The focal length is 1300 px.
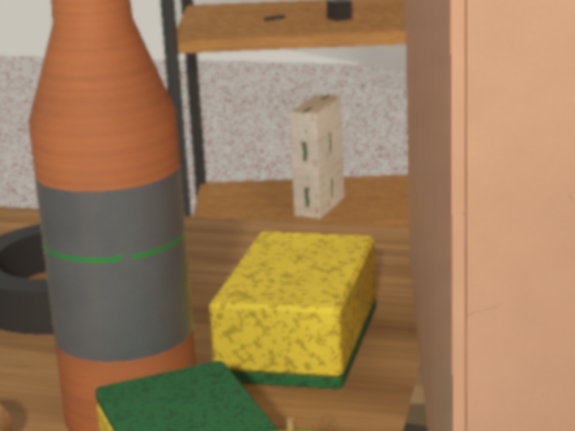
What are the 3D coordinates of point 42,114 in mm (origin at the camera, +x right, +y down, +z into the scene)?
(-97, -40, 517)

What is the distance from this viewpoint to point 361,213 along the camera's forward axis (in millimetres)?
1873

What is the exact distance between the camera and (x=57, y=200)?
52.3 centimetres

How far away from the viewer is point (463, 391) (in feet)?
1.214

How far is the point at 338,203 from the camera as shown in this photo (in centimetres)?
191.6

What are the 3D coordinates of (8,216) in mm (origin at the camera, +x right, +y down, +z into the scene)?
(-179, 1, 840)

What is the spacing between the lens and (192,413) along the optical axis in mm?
504

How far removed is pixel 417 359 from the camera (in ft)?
2.026

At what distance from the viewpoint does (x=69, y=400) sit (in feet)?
1.839

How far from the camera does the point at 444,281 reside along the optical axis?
0.396 meters

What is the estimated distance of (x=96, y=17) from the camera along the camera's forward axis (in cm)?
50.7

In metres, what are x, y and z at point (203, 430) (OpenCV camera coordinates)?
(-0.032, 0.081, 0.491)
